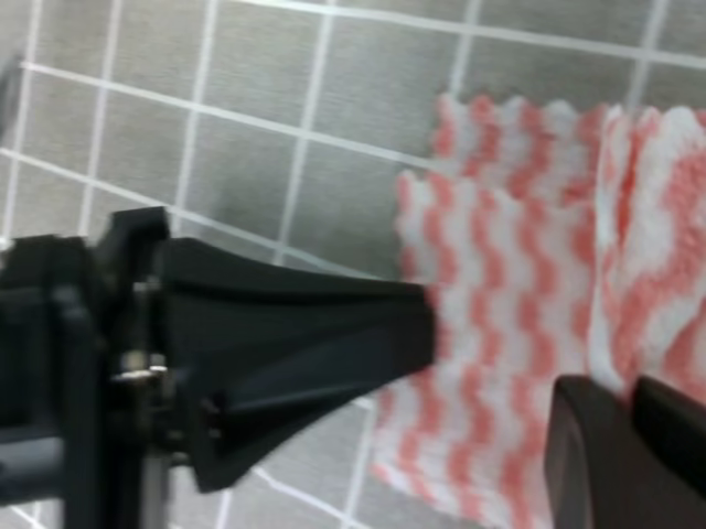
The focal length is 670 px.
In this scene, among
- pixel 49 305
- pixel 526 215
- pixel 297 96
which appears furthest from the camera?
pixel 297 96

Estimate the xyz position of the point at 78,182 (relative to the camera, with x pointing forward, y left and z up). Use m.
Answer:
(0.277, 0.108, 0.042)

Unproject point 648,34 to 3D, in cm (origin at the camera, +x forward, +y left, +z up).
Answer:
(17.1, -7.7, 6.3)

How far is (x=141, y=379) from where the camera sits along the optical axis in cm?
15.6

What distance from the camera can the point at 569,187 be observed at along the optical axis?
181 millimetres

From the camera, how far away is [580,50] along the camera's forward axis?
0.586ft

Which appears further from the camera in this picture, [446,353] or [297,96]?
[297,96]

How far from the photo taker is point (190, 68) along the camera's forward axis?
24.5 centimetres

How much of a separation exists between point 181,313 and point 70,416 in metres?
0.03

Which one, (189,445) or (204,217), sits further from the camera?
(204,217)

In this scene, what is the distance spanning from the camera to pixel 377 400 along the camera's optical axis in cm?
21.4

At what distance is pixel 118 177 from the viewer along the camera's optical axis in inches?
10.48

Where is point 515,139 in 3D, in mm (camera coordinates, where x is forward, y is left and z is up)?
(187, -48, 40)

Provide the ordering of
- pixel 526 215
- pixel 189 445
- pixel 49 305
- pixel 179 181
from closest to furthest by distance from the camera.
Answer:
pixel 49 305
pixel 189 445
pixel 526 215
pixel 179 181

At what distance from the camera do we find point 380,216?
8.26 inches

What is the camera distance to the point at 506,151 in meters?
0.19

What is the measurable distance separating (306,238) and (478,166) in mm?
63

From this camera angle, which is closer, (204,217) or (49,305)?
(49,305)

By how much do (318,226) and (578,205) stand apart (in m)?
0.08

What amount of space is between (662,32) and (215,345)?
13.4 cm

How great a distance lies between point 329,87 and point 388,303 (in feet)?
0.27

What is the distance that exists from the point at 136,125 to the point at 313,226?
8.9cm

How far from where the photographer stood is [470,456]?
196mm
